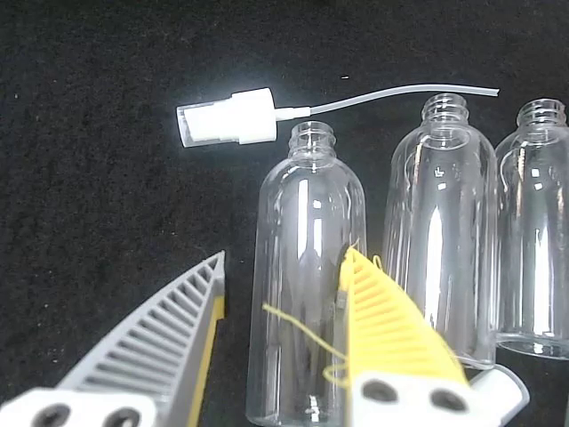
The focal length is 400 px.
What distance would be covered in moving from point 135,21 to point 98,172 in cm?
8.7

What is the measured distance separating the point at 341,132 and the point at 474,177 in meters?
0.07

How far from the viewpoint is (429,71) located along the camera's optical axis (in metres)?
0.22

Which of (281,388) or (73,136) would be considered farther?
(73,136)

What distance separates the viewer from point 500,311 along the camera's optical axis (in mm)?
151

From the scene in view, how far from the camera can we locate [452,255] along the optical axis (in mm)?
146

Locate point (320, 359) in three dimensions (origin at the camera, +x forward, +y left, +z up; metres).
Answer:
(0.132, -0.015, -0.049)

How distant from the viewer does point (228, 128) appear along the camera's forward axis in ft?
0.60

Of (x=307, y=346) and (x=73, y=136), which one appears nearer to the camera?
(x=307, y=346)

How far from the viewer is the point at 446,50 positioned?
22.4cm

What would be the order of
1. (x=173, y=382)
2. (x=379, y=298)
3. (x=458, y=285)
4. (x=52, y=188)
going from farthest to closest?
(x=52, y=188) → (x=458, y=285) → (x=379, y=298) → (x=173, y=382)

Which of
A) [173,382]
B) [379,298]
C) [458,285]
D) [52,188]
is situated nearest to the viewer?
[173,382]

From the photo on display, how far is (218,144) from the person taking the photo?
0.622 feet

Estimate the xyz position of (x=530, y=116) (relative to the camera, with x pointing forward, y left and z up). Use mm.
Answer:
(167, -105, 38)

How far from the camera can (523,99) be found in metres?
0.22

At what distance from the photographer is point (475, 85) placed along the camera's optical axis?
0.709 ft

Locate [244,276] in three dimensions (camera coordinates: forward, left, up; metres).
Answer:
(0.169, 0.013, -0.028)

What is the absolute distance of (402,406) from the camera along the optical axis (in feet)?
0.24

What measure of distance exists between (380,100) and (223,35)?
0.09m

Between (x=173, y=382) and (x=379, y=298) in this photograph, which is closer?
(x=173, y=382)

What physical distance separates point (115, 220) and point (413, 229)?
4.79 inches

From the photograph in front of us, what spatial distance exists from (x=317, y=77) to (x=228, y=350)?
0.14 m
